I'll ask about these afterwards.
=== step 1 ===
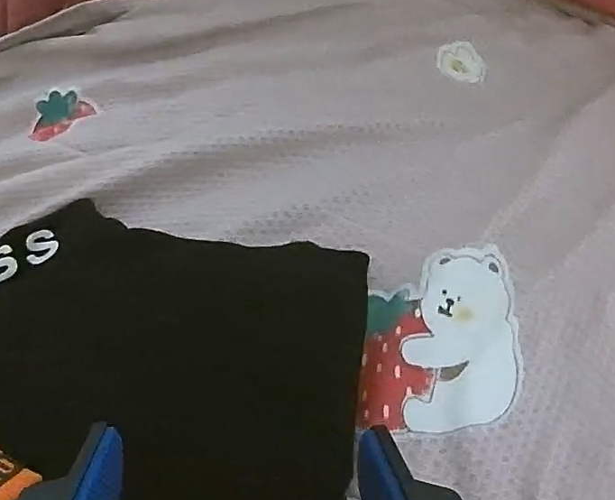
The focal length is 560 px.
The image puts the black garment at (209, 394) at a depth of 0.197 m.
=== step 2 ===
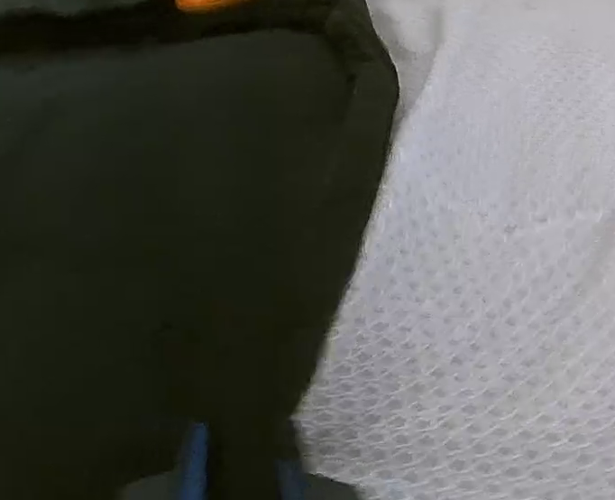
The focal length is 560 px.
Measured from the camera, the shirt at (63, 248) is 0.158 m away.
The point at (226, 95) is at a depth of 0.195 m.
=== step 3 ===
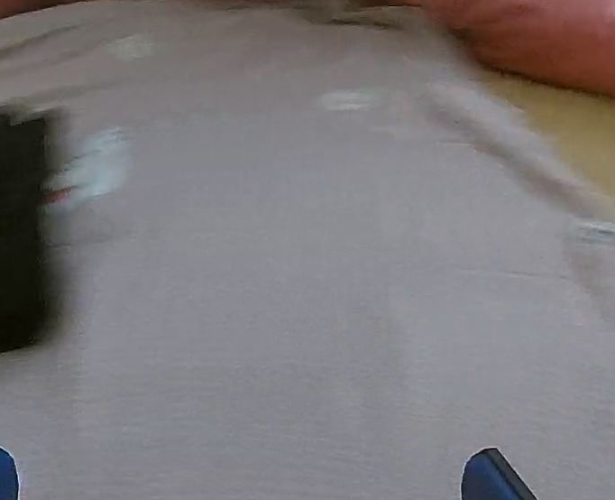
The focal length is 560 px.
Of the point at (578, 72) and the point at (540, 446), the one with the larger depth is the point at (578, 72).
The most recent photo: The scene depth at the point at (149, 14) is 0.553 m.
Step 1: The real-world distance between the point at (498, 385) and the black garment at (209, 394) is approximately 0.111 m.
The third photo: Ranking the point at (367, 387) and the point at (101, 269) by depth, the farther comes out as the point at (101, 269).
